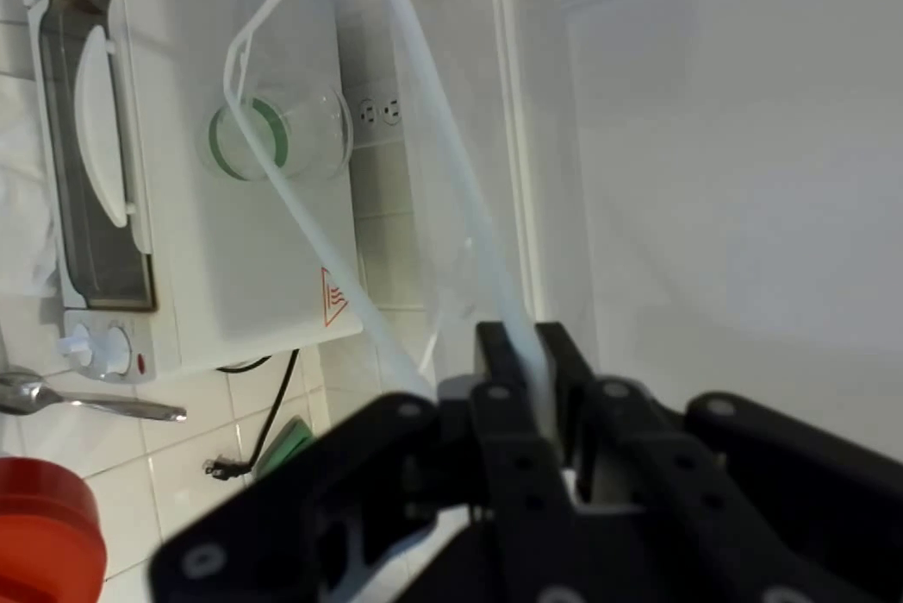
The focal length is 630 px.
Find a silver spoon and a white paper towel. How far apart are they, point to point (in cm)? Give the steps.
Silver spoon: at (20, 394), depth ≈ 57.3 cm
White paper towel: at (5, 256), depth ≈ 57.6 cm
Offset across the image ≈ 12.6 cm
Depth offset = 57.6 − 57.3 = 0.3 cm
Total distance = √(offset across the image² + depth offset²) = √(12.6² + 0.3²) = 12.6 cm
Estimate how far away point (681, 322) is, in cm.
21.9
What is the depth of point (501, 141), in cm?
25.1
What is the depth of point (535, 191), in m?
0.246
